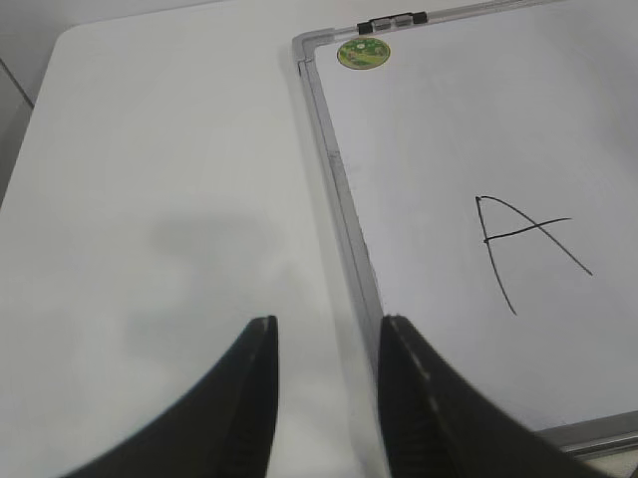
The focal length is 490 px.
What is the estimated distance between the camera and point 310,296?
0.365 meters

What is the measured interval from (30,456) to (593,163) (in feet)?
1.515

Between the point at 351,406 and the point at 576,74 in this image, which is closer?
the point at 351,406

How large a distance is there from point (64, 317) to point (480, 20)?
49.5cm

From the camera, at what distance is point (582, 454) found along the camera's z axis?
0.937ft

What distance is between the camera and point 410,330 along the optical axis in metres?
0.108

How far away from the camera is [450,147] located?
1.410ft

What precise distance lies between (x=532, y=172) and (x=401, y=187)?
0.353 feet

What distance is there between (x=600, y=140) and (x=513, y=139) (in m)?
0.070

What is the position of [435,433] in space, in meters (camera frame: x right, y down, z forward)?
(0.017, 0.031, 0.072)

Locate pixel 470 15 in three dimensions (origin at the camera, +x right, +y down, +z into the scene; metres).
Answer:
(0.165, -0.227, 0.540)

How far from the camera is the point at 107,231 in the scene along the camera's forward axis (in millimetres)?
420

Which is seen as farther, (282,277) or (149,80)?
(149,80)

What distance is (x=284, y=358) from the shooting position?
1.110 ft

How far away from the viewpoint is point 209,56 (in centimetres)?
55.9

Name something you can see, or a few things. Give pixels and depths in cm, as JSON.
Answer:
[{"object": "white table", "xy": [151, 199], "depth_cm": 43.7}]

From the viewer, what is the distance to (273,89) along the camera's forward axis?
20.22 inches
